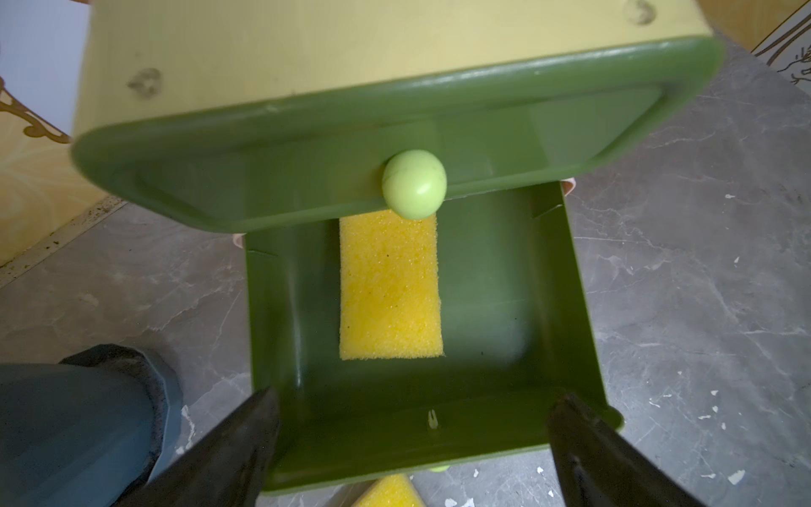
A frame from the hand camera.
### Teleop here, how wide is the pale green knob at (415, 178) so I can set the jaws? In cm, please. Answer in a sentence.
To grasp the pale green knob at (415, 178), the gripper must open about 2.2 cm.

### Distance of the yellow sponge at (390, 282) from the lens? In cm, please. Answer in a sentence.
The distance between the lens and the yellow sponge at (390, 282) is 19.0 cm.

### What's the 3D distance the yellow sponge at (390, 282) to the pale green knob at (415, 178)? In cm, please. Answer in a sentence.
The segment joining the yellow sponge at (390, 282) and the pale green knob at (415, 178) has a length of 10.7 cm.

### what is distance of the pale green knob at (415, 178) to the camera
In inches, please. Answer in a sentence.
The pale green knob at (415, 178) lies at roughly 3.7 in from the camera.

